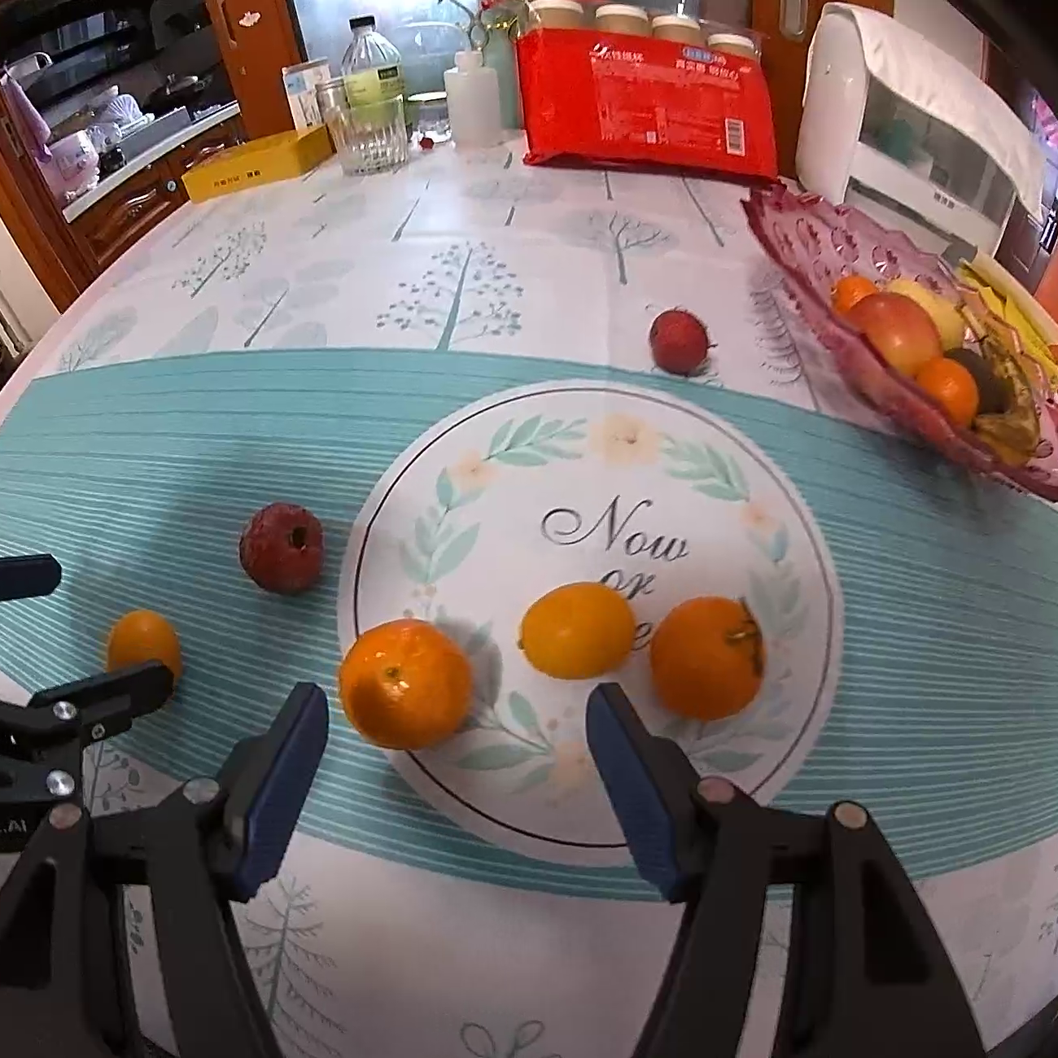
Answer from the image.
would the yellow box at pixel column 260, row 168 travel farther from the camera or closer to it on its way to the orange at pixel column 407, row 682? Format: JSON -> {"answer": "closer"}
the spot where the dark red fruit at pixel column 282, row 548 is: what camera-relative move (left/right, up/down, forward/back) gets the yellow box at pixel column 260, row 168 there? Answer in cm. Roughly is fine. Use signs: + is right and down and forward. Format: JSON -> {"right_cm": 18, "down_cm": 48, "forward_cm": -26}
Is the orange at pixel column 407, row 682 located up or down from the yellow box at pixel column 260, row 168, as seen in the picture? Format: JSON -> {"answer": "down"}
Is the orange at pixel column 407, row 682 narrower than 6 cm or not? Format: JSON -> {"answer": true}
